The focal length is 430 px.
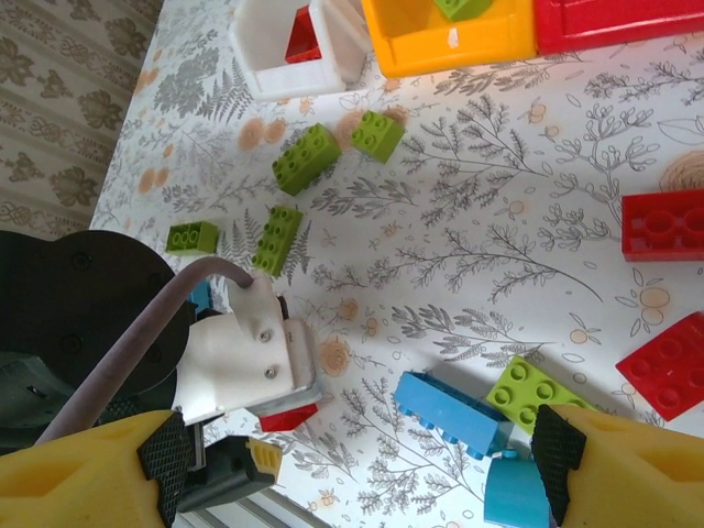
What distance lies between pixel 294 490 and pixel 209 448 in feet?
0.384

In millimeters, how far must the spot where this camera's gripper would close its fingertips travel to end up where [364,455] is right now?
228

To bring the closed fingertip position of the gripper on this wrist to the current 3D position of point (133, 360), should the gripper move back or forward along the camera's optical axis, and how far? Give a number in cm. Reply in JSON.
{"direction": "forward", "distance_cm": 2.4}

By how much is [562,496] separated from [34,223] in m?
0.817

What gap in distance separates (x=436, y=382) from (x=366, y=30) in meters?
0.308

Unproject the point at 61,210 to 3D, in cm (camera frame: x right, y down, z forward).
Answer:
(-48.7, -8.8, 70.3)

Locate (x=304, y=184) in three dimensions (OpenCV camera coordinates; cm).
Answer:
(-4.8, -7.4, 40.1)

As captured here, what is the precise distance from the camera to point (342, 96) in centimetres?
40.5

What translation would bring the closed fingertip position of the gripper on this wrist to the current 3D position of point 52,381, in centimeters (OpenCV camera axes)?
(-8.7, -0.2, 2.7)

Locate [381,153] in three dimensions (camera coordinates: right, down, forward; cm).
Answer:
(2.1, -8.9, 34.6)

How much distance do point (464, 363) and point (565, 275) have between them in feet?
0.268

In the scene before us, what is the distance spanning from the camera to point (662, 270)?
0.225 m

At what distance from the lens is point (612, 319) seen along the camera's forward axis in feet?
0.764

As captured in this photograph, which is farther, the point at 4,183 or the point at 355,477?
the point at 4,183

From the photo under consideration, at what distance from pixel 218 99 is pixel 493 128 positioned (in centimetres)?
37.7

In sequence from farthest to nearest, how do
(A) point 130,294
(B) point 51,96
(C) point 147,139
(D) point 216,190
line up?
(B) point 51,96
(C) point 147,139
(D) point 216,190
(A) point 130,294

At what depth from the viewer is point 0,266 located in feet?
0.378

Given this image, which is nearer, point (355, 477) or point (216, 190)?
point (355, 477)

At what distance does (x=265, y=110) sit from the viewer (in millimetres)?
474

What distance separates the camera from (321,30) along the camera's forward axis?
34.5 centimetres

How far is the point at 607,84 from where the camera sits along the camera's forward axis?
0.265 m

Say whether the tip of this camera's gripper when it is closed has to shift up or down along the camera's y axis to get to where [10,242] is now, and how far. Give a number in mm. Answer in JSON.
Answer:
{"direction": "up", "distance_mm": 42}

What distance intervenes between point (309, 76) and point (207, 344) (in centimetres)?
26.6

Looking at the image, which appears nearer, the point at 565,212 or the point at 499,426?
the point at 499,426

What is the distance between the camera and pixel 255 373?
0.212 metres

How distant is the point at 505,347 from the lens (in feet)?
0.860

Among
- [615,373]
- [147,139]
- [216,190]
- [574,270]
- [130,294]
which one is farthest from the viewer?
[147,139]
